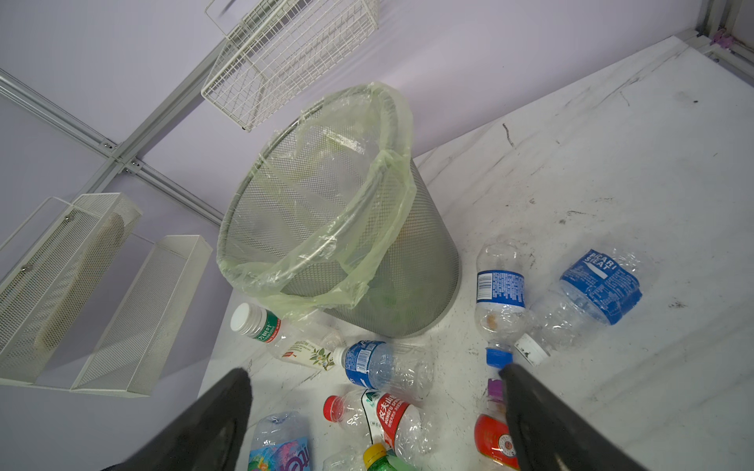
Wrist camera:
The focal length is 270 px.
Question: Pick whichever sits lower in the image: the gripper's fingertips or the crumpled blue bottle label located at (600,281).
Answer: The gripper's fingertips

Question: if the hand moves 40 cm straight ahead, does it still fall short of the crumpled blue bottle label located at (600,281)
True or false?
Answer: False

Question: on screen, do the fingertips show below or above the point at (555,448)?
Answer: Above

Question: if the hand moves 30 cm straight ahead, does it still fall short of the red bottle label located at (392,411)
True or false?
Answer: False

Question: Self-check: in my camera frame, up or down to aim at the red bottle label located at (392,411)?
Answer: Down

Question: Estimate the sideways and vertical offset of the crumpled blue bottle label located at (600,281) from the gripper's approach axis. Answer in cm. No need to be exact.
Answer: Right 25 cm / down 9 cm

